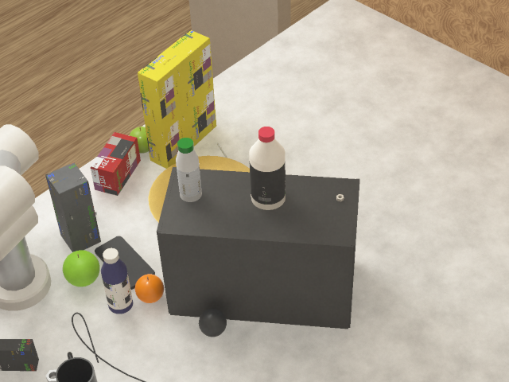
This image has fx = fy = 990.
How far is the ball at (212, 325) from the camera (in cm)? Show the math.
Actual span ≈ 5.4 cm
Edge pixels: (212, 309), (212, 336)
Span in the image = 336 - 309 = 27 px
Depth = focal length · actual span / span in the image = 990 · 5.4 / 27 = 198.0 cm
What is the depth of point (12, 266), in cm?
201.8
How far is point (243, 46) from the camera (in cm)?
364.6
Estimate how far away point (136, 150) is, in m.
2.34
